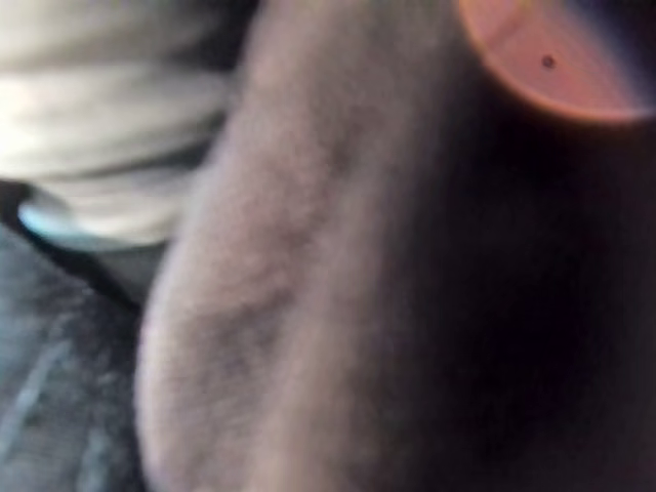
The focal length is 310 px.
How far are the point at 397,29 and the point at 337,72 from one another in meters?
0.02

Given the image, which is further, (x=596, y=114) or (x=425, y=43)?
(x=596, y=114)

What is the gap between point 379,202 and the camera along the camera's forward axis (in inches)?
3.01

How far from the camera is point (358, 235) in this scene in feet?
0.28

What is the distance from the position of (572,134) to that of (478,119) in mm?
70

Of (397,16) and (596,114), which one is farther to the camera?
(596,114)

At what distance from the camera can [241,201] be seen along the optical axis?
72mm

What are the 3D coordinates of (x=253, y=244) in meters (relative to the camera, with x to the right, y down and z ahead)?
(-0.015, -0.003, 0.071)

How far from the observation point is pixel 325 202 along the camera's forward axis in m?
0.07

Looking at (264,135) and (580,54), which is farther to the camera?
(580,54)

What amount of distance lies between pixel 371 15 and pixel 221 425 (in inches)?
3.86

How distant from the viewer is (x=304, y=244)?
7.4 cm

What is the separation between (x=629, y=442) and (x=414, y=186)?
7.5cm

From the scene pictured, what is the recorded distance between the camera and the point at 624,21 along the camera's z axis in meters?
0.09

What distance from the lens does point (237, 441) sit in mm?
66

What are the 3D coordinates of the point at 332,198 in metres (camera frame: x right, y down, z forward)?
(0.003, -0.014, 0.073)

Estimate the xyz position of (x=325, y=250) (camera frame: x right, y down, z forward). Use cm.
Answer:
(0.1, -0.2, 7.7)

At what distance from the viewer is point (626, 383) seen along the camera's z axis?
4.83 inches

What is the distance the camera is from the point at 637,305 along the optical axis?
0.250ft

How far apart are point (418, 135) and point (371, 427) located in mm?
75
